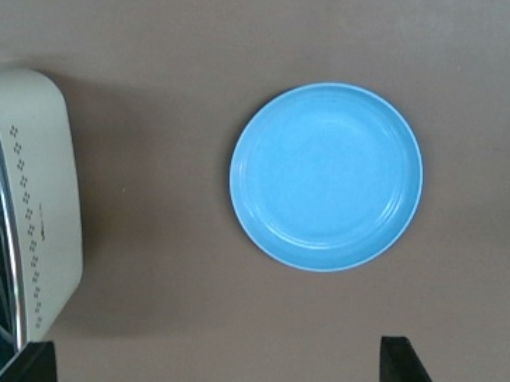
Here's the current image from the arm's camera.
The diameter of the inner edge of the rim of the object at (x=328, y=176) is 185 millimeters.
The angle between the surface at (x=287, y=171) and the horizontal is 1°.
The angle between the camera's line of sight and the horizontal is 75°.
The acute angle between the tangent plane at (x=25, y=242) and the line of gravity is 3°.
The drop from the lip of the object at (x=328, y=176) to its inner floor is 13 millimeters.
